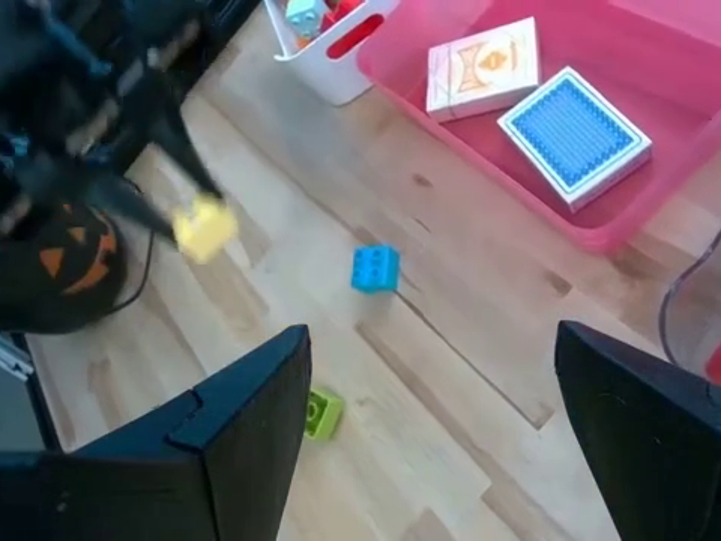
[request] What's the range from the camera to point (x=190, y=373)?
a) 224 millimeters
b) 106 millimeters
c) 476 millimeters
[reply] c
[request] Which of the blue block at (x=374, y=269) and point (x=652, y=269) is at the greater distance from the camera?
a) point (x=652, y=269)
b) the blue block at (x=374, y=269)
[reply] b
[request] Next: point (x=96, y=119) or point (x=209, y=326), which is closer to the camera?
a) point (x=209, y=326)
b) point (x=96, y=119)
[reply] b
